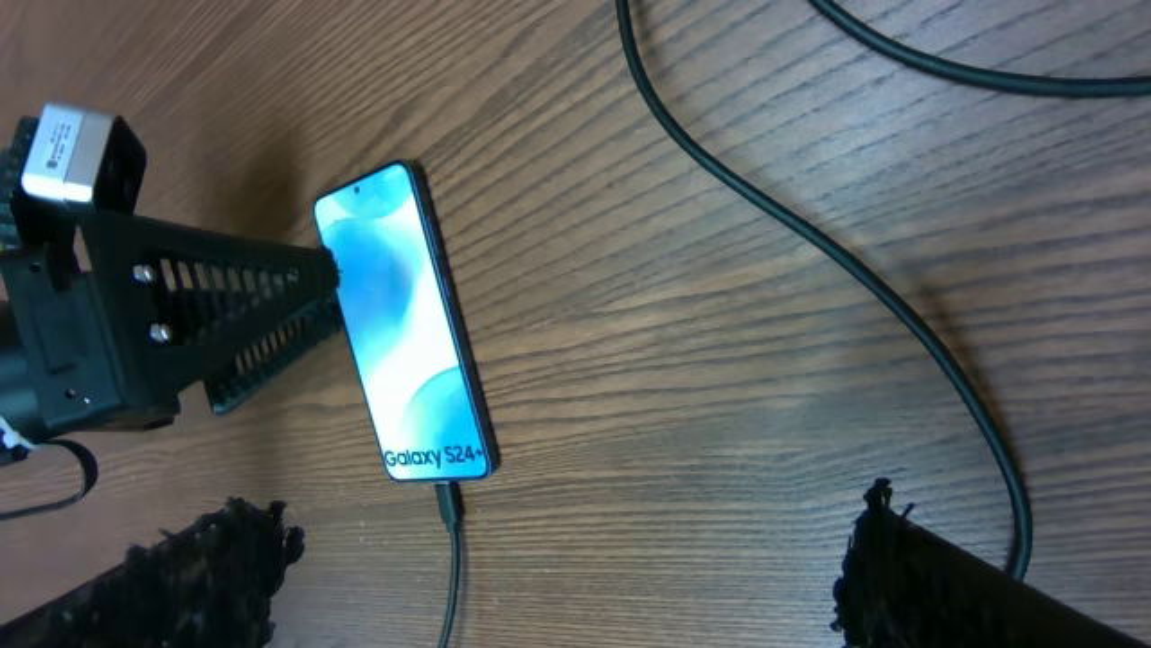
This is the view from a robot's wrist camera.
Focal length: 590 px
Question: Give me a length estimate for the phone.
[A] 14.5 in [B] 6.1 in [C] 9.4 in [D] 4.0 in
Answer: [B] 6.1 in

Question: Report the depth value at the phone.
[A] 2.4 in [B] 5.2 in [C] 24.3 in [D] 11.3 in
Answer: [D] 11.3 in

